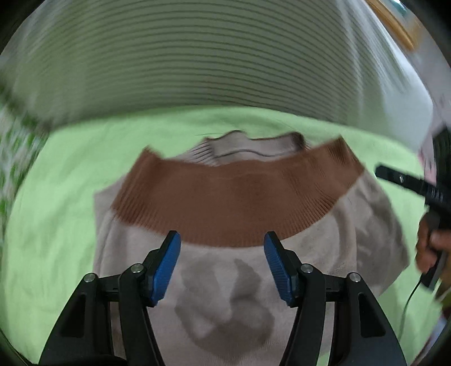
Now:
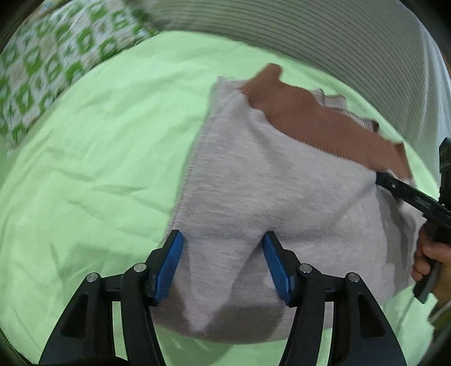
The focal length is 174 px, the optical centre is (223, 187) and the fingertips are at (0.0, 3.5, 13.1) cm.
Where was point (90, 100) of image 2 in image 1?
[25, 239]
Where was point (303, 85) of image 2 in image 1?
[185, 144]
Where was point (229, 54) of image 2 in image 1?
[102, 145]
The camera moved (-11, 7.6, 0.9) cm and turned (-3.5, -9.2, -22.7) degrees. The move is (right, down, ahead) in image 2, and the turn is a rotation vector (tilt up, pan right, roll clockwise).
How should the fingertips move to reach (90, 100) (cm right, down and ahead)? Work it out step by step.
Match in image 1: (25, 239)
Lens distortion: too large to triangulate
Estimated depth ≈ 16.7 cm
Right of the camera ≈ -18.8 cm
Down from the camera ≈ -12.4 cm
From the fingertips = (right, down, depth) - fingertips = (-18.8, -12.4, 16.7) - (0.0, 3.5, 13.1) = (-18.8, -15.9, 3.6) cm
If I closed now, would that point be between the fingertips? no
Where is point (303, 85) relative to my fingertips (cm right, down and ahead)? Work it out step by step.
Match in image 1: (185, 144)
Lens distortion: too large to triangulate
Estimated depth ≈ 20.3 cm
Right of the camera ≈ 11.8 cm
Down from the camera ≈ -15.1 cm
From the fingertips = (right, down, depth) - fingertips = (11.8, -15.1, 20.3) - (0.0, 3.5, 13.1) = (11.8, -18.6, 7.2) cm
If I closed now, would that point be between the fingertips? no
